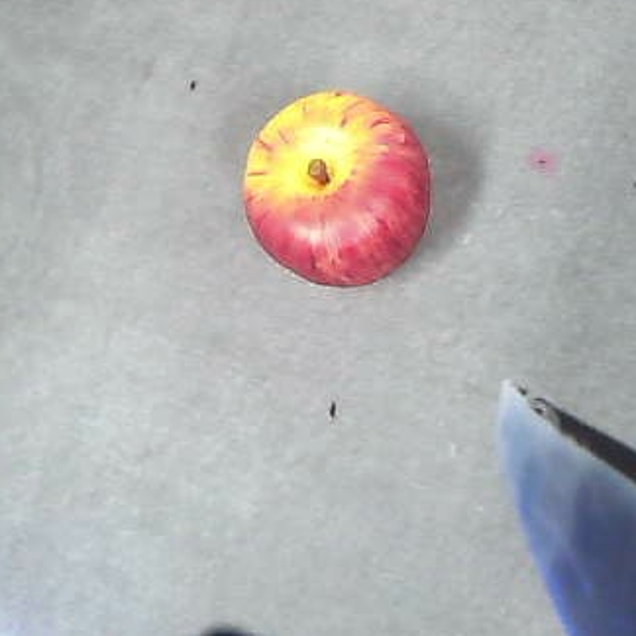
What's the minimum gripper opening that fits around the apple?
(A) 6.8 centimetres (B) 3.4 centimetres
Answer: A
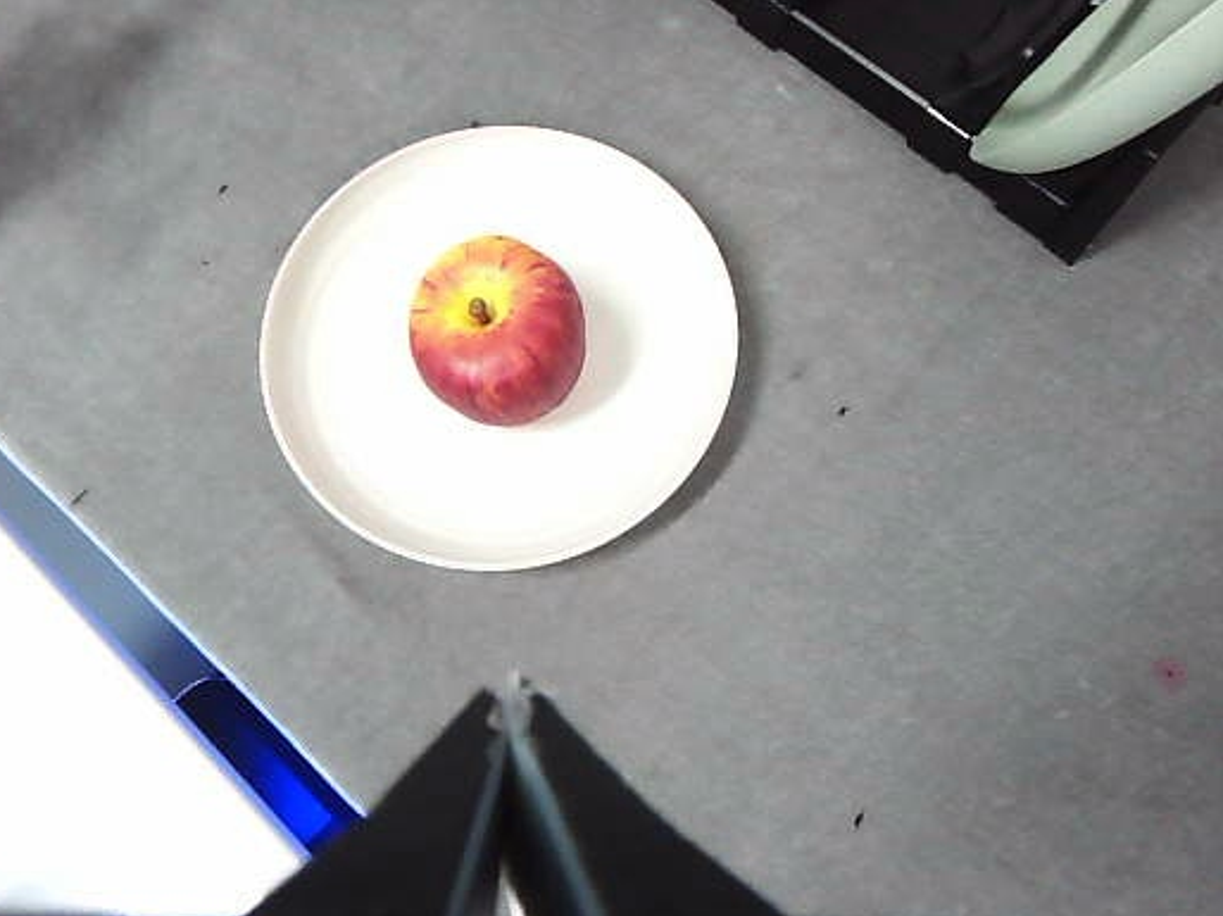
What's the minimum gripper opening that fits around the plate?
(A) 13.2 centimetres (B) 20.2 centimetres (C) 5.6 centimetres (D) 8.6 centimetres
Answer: B
